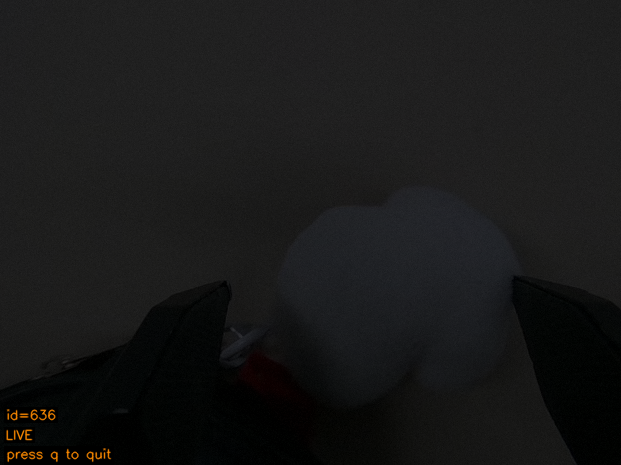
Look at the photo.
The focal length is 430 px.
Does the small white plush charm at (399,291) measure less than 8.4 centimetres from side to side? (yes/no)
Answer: Yes.
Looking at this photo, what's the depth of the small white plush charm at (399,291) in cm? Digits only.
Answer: 9.2
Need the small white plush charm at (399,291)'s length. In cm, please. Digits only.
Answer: 6.1
